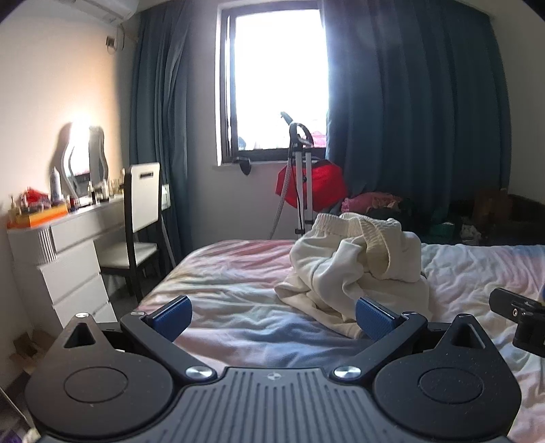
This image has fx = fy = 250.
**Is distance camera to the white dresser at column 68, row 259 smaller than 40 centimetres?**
Nope.

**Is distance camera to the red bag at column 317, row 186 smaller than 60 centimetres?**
Nope.

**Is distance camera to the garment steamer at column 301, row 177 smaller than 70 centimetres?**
Nope.

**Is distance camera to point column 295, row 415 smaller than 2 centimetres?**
Nope.

